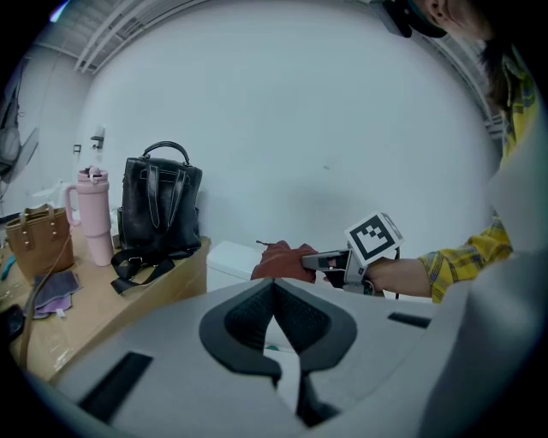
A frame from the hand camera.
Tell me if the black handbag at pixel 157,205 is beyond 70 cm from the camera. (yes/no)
no
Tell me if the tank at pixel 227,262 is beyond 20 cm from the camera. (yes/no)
yes
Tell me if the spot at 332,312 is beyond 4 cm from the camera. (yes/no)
yes
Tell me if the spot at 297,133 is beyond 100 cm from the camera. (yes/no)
no
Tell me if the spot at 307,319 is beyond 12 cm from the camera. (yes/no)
no
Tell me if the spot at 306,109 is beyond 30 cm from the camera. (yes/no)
yes
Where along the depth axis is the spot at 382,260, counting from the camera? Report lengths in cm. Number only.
16.7
